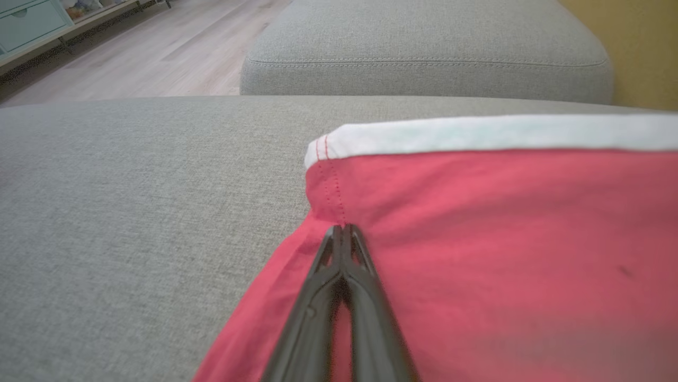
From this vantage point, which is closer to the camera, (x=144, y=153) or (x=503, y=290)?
(x=503, y=290)

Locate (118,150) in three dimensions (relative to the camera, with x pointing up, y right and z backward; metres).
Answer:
(0.044, -0.155, -0.178)

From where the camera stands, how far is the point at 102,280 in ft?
0.35

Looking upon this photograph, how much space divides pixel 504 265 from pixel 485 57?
0.34 m

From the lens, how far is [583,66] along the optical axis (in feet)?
1.03

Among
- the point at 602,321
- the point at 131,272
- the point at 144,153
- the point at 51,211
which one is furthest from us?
the point at 144,153

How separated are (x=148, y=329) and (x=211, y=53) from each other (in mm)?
1637

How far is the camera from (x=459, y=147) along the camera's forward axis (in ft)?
0.46

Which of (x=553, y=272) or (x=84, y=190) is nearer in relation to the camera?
(x=553, y=272)

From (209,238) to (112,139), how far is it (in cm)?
15.1

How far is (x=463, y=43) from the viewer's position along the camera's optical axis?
0.33 metres

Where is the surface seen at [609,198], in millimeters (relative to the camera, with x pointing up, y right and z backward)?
(7, 120, -111)

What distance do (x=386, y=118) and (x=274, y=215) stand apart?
4.59 inches

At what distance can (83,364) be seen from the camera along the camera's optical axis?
87 mm

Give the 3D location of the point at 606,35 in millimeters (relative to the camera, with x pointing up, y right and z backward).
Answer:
(279, 419, -381)

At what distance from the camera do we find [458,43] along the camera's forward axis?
332mm

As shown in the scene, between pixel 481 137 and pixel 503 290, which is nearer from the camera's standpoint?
pixel 503 290

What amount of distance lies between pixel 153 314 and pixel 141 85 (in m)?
1.52

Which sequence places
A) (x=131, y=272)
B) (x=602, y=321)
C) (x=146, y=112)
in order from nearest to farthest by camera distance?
(x=602, y=321)
(x=131, y=272)
(x=146, y=112)

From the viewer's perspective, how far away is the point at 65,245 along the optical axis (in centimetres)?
12.3

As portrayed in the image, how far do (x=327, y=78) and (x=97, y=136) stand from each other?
0.907 ft

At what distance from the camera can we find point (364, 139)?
0.15 meters

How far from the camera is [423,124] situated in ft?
0.49
